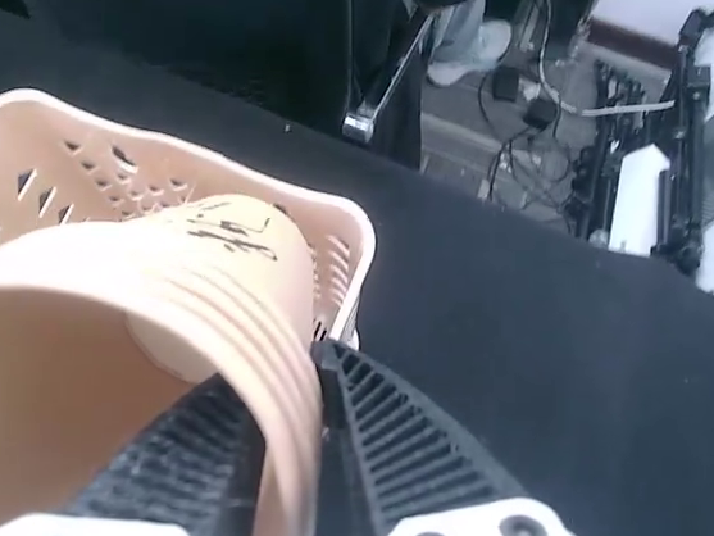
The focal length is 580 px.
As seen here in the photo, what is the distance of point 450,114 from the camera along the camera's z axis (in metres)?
0.991

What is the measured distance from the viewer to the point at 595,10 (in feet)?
3.427

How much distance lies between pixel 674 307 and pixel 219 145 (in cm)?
33.4

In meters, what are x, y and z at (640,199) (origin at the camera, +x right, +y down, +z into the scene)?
(0.411, -0.100, 0.858)

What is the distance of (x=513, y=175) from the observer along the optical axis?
0.962 metres

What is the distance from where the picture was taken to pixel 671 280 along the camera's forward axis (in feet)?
1.364

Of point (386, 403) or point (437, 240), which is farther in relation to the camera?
point (437, 240)

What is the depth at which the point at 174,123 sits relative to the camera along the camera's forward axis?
1.340 feet

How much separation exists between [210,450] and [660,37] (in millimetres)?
1182

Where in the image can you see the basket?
[333,228]

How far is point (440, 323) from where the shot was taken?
37.4 centimetres

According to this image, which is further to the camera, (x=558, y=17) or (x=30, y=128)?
(x=558, y=17)

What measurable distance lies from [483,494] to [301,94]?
44.8 cm

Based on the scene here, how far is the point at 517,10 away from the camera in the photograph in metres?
1.041

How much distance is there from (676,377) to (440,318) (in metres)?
0.158

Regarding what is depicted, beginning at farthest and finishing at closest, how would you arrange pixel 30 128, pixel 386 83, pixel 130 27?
pixel 386 83
pixel 130 27
pixel 30 128

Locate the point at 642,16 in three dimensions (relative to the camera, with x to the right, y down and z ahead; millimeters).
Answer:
(498, -439, 1019)

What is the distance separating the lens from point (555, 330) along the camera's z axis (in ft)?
1.264
